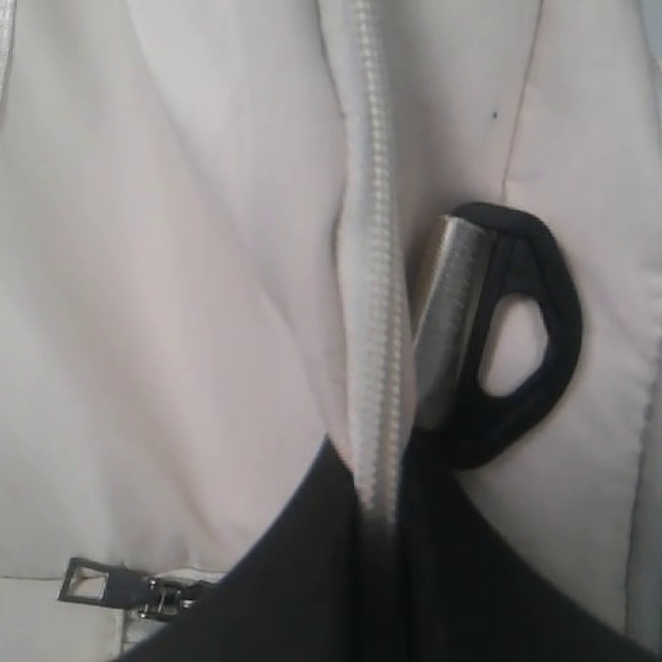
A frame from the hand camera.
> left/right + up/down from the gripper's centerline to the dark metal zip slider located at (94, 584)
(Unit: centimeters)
6.6 cm left, 5.0 cm down
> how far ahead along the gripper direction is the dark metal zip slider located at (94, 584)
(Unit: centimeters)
2.9 cm
